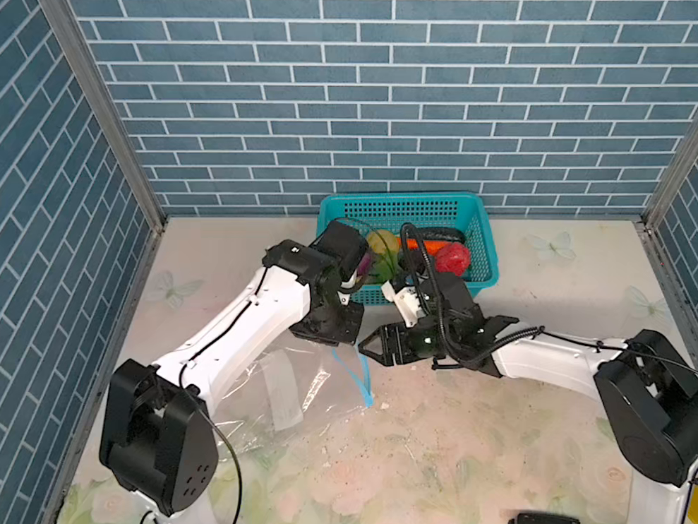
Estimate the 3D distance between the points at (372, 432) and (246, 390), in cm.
24.7
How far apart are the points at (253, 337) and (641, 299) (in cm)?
88.3
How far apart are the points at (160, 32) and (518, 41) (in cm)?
63.8
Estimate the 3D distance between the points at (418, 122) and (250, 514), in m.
0.780
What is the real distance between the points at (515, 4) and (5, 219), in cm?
87.8
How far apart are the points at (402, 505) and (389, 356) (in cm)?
24.1
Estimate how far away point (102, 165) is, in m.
1.049
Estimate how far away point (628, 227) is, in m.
1.234
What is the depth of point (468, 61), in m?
0.976
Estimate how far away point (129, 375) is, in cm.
46.9
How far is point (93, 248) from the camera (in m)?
1.007
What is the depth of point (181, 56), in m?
0.949
